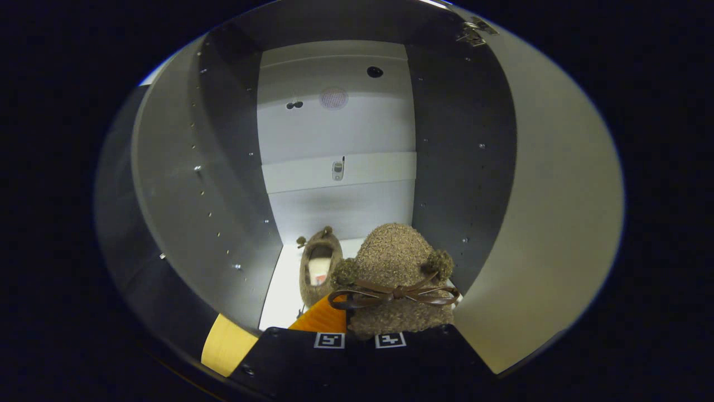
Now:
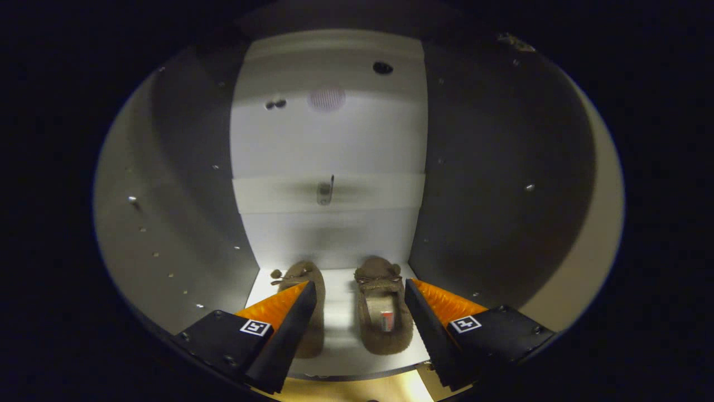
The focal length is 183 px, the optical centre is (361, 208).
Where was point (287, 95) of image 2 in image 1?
[303, 98]
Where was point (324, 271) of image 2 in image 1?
[340, 235]
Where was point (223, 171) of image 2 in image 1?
[255, 158]
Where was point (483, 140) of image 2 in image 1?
[451, 120]
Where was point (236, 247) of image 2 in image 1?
[266, 220]
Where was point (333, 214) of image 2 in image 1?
[346, 187]
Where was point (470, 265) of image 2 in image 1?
[457, 215]
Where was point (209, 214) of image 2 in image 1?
[247, 189]
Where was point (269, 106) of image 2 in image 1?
[289, 106]
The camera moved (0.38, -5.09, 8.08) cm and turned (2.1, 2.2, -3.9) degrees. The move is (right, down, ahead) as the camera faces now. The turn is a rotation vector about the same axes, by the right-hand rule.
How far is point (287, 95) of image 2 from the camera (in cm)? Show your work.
In image 1: (303, 98)
Lens distortion: too large to triangulate
Depth by eye ≈ 22.5 cm
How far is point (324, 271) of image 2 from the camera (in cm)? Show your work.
In image 1: (340, 235)
Lens distortion: too large to triangulate
Depth by eye ≈ 36.1 cm
